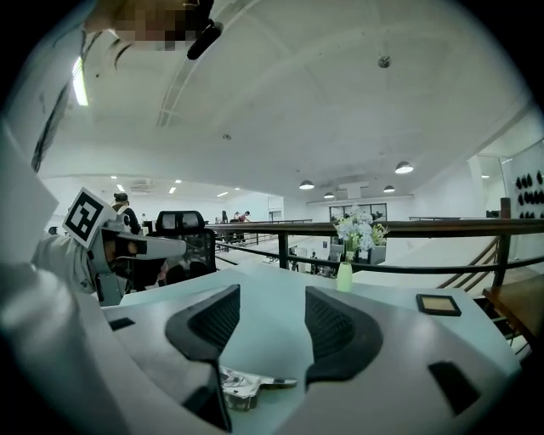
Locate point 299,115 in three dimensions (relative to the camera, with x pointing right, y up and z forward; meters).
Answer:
(0.646, 2.410, 2.384)

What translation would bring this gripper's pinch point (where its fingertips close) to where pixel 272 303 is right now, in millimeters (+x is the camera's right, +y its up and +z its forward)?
(12, -243, 308)

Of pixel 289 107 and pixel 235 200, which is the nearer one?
pixel 289 107

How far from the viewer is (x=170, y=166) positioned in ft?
8.25

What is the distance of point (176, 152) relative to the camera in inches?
93.10

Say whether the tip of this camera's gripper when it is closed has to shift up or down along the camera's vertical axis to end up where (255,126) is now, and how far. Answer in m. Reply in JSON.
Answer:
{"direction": "up", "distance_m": 2.235}

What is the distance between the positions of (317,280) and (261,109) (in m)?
3.09

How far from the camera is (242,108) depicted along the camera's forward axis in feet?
6.72

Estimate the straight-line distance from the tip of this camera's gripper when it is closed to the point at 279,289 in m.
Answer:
0.48

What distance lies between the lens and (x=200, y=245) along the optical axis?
92.9 centimetres

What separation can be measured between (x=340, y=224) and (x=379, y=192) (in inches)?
253.62

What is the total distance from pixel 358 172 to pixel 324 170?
1.42 meters

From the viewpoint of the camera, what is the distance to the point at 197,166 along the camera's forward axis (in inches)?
114.63

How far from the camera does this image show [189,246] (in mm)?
874

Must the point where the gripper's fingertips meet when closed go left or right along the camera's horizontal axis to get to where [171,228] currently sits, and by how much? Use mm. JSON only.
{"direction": "left", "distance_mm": 734}

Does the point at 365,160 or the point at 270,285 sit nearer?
the point at 270,285

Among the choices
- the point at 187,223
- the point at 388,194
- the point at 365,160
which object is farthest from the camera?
the point at 388,194

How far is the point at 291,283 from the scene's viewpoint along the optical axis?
0.57 meters

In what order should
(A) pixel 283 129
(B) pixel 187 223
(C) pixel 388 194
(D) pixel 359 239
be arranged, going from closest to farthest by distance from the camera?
(D) pixel 359 239 → (B) pixel 187 223 → (A) pixel 283 129 → (C) pixel 388 194

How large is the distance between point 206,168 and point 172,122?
1.43m

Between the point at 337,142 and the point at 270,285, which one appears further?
the point at 337,142

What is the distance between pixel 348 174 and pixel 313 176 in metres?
1.50

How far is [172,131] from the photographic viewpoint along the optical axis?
1.97 meters

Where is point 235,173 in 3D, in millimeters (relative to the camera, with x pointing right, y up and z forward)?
(-1071, 1446, 3688)

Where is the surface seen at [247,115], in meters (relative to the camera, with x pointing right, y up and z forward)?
(-0.492, 2.241, 2.228)

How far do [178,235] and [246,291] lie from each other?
71.2 cm

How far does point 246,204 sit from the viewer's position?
6.23 meters
